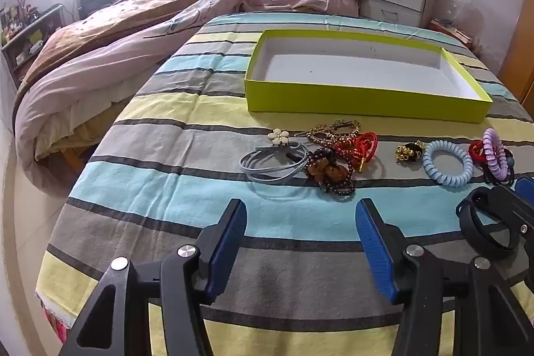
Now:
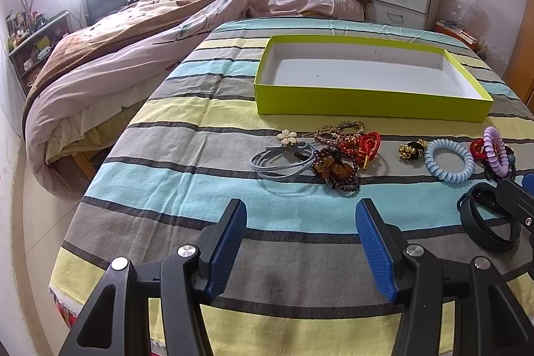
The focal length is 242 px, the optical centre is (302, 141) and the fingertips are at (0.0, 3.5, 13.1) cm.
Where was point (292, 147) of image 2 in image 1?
[284, 147]
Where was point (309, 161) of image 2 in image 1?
[301, 162]
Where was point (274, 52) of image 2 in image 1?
[266, 47]
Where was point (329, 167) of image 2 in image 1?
[323, 169]
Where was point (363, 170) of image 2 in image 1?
[358, 173]
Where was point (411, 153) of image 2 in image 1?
[409, 155]
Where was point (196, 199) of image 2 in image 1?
[182, 202]
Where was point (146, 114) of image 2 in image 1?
[132, 110]
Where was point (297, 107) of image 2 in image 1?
[289, 104]
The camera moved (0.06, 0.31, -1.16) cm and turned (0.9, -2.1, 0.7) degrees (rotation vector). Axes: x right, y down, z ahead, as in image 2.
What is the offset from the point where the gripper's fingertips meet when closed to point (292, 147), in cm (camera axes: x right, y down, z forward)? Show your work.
Match in image 1: (284, 147)
Lens distortion: small
Corrected for the turn = (284, 147) rotated by (-0.9, 2.1, -0.7) degrees = (293, 151)
Disparity in y = 151 - 147 = 4 px, too small to triangulate
Depth by eye: about 21.2 cm
Right of the camera = (x - centre x) * depth / focal length = (292 - 302) * 21.2 / 242 = -0.9 cm
Down from the camera = (y - centre y) * depth / focal length = (147 - 141) * 21.2 / 242 = 0.5 cm
From the fingertips = (right, down, depth) - fingertips = (-0.9, 0.5, 21.2) - (0.0, 3.5, 13.1) = (-0.9, -3.0, 8.1) cm
Between the fingers? no
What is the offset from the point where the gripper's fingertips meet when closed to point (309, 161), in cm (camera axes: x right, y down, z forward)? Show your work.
Match in image 1: (301, 162)
Lens distortion: small
Corrected for the turn = (301, 162) rotated by (-0.9, 2.1, -0.7) degrees = (310, 166)
Disparity in y = 166 - 161 = 5 px, too small to triangulate
Depth by eye: about 18.2 cm
Right of the camera = (x - centre x) * depth / focal length = (309 - 302) * 18.2 / 242 = 0.5 cm
Down from the camera = (y - centre y) * depth / focal length = (161 - 141) * 18.2 / 242 = 1.5 cm
From the fingertips = (right, down, depth) - fingertips = (0.5, 1.5, 18.2) - (0.0, 3.5, 13.1) = (0.5, -2.0, 5.1) cm
Between the fingers? no
